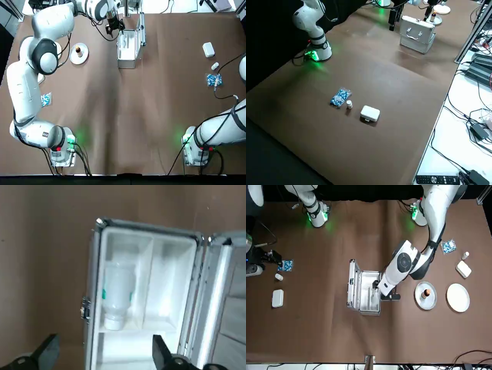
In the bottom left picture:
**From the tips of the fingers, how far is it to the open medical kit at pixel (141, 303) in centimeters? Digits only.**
11

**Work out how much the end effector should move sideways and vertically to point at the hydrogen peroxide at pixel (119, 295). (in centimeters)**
1 right, 3 up

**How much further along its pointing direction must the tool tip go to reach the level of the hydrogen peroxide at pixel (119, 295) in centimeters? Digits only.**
7

